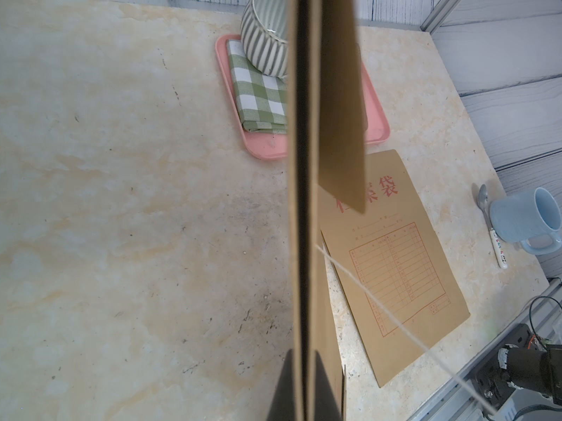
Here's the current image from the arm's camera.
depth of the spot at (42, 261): 26.1 centimetres
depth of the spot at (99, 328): 25.7 centimetres
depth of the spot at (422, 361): 35.9 centimetres
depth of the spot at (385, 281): 37.9 centimetres
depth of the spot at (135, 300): 27.3 centimetres
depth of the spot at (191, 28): 40.8 centimetres
